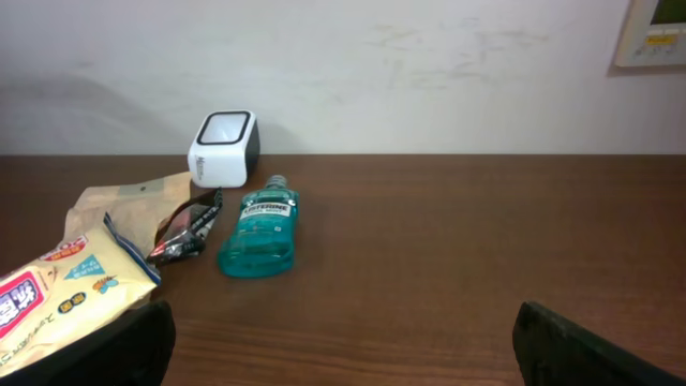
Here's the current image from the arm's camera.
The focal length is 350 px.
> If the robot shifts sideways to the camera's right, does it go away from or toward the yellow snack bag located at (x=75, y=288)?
Away from
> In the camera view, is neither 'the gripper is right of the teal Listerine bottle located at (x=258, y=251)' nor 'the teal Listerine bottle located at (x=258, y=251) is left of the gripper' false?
Yes
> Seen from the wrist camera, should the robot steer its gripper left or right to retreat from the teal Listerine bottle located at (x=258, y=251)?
Right
